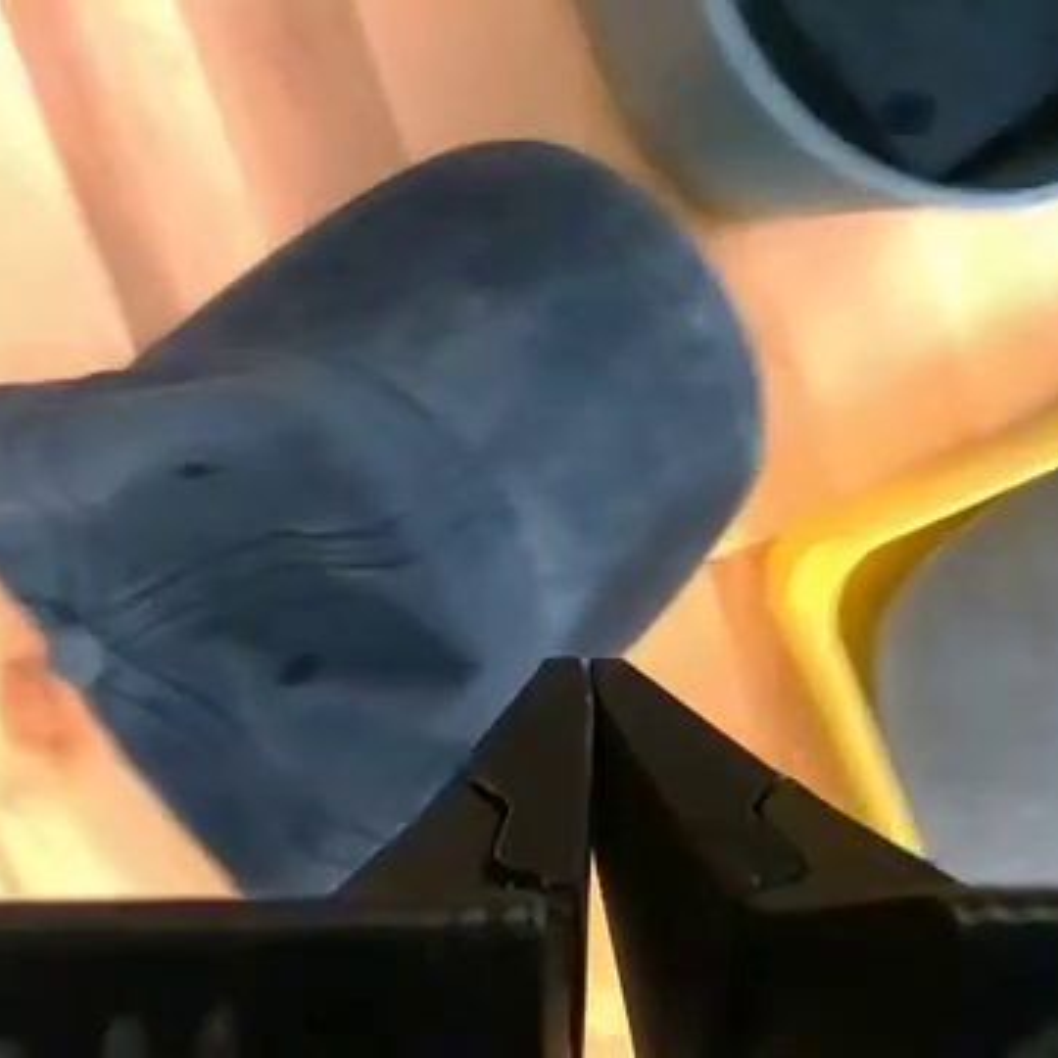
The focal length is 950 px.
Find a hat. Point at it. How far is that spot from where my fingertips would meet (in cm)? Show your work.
Where the fingertips would meet: at (603, 693), depth ≈ 10.9 cm
Hat: at (348, 530), depth ≈ 21.6 cm
Forward = object depth - fingertip depth = 21.6 - 10.9 = 10.7 cm
Right of the fingertips ≈ -4.8 cm
Down from the fingertips ≈ -1.9 cm
Straight-line distance = sqrt(forward^2 + right^2 + down^2) = sqrt(10.7^2 + (-4.8)^2 + (-1.9)^2) = 11.9 cm
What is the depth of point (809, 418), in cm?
27.7
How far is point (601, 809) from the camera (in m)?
0.088
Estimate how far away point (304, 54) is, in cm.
24.9
